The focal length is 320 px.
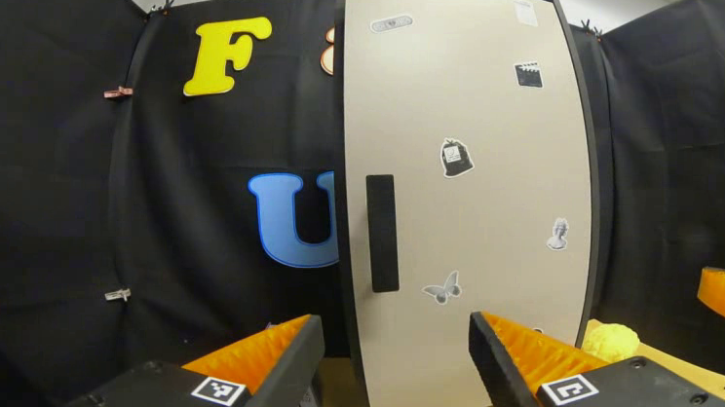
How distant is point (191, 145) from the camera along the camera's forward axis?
2.673 feet

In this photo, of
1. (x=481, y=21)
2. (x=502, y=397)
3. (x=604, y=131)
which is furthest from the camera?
(x=604, y=131)

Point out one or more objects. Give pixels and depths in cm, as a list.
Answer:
- cabinet (465, 196): 38.6 cm
- dark vertical handle (383, 233): 38.9 cm

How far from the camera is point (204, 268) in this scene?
0.827m

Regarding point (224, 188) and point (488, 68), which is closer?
point (488, 68)

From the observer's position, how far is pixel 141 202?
2.614ft

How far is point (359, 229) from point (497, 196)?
189 millimetres

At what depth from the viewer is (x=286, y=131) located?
2.733ft

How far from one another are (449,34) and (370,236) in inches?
13.40

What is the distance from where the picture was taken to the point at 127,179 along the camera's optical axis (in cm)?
76.4

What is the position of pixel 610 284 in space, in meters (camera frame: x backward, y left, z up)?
(-0.747, -0.788, -0.334)

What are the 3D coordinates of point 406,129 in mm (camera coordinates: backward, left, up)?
(-382, -56, 106)

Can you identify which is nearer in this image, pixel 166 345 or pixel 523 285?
pixel 523 285

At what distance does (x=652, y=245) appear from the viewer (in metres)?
0.702

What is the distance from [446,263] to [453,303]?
6.9 centimetres

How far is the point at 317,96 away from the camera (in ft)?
2.743

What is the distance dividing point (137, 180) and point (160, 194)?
103 millimetres

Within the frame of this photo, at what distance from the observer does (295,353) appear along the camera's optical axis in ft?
0.397
